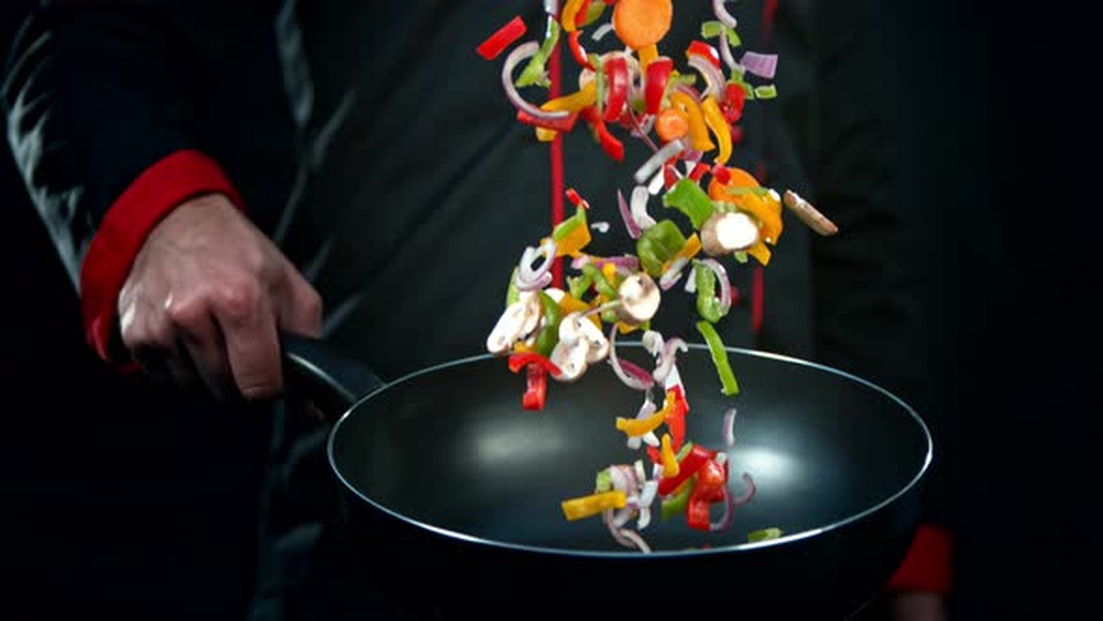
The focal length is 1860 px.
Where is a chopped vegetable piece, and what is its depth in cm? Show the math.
Location: (718, 358)
Edge pixels: (703, 322), (733, 393)
Size in pixels = sqrt((733 - 703)**2 + (393 - 322)**2) = 77 px
True size ~ 3.9 cm
Distance = focal length * true size / size in pixels = 1860 * 3.9 / 77 = 94.2 cm
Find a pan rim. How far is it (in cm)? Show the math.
Location: (645, 554)
Edge pixels: (337, 476), (931, 459)
Size in pixels = sqrt((931 - 337)**2 + (476 - 459)**2) = 594 px
True size ~ 24.8 cm
Distance = focal length * true size / size in pixels = 1860 * 24.8 / 594 = 77.7 cm
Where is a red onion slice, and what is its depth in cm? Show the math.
Location: (513, 88)
Edge pixels: (513, 49), (539, 118)
Size in pixels = sqrt((539 - 513)**2 + (118 - 49)**2) = 74 px
True size ~ 3.7 cm
Distance = focal length * true size / size in pixels = 1860 * 3.7 / 74 = 93.0 cm
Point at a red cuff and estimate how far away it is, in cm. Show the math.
Location: (135, 231)
Edge pixels: (85, 333), (195, 152)
Size in pixels = sqrt((195 - 85)**2 + (333 - 152)**2) = 212 px
True size ~ 13.2 cm
Distance = focal length * true size / size in pixels = 1860 * 13.2 / 212 = 115.8 cm
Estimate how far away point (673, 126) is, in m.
0.915
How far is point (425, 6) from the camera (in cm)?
119.9
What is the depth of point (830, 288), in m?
1.406
